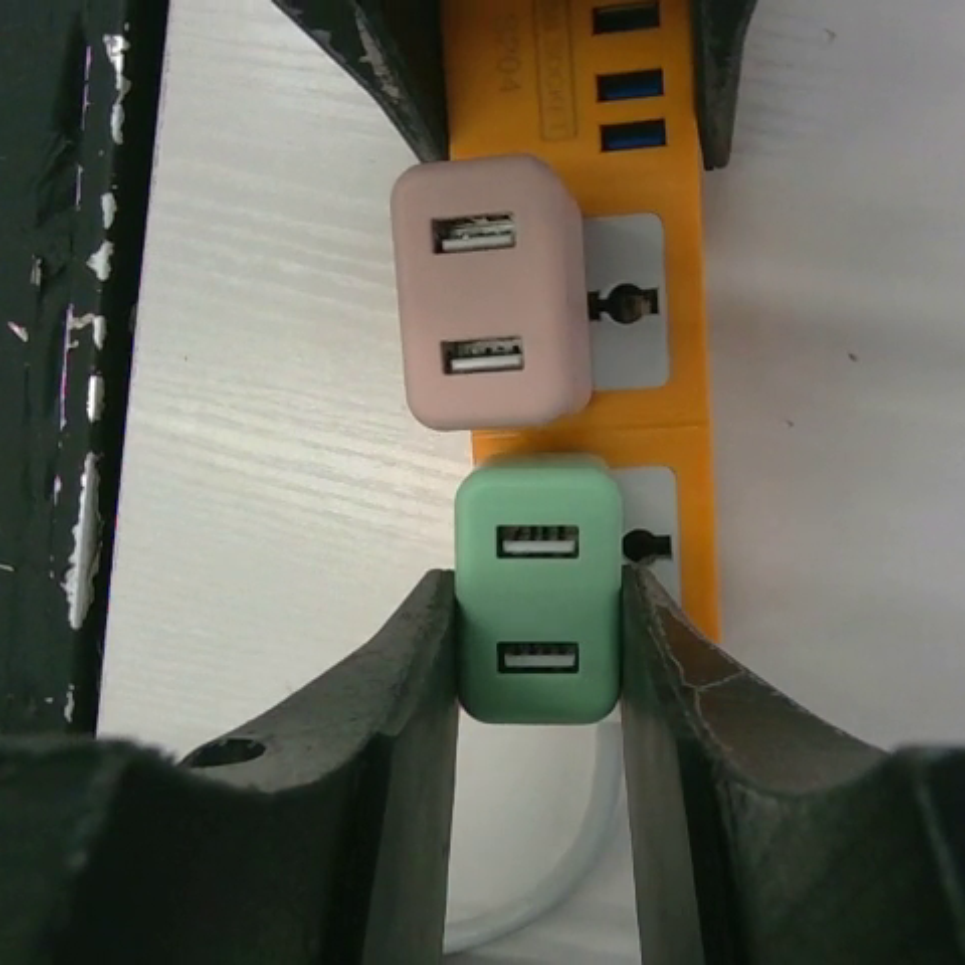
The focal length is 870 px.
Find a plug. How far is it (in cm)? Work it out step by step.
Pixel: (491, 280)
Edge pixels: (482, 159), (500, 427)
Span in the image = √((500 - 482)² + (427 - 159)²) = 269 px
True span ≈ 3.9 cm
Depth = focal length × true span / span in the image = 870 × 3.9 / 269 = 12.6 cm
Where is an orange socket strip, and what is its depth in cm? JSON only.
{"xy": [531, 59], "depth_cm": 16.7}
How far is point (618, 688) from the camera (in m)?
0.132
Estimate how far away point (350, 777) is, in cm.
6.5
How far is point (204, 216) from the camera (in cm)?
20.9
